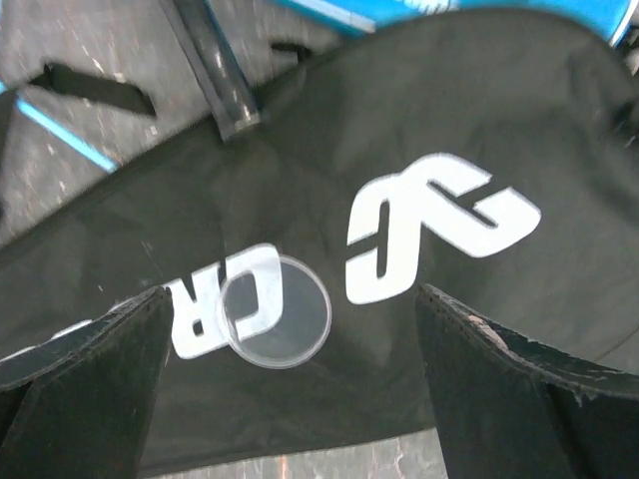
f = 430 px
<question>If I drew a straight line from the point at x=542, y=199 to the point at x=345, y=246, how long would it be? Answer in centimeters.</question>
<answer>About 11 cm.</answer>
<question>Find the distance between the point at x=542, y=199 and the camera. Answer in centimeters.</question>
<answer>About 24 cm.</answer>
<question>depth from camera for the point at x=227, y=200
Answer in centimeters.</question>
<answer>About 26 cm.</answer>
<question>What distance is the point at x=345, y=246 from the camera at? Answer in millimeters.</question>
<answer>About 258 mm.</answer>
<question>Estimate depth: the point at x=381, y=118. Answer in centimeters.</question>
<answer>About 26 cm.</answer>
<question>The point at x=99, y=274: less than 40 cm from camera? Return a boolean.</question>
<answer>True</answer>
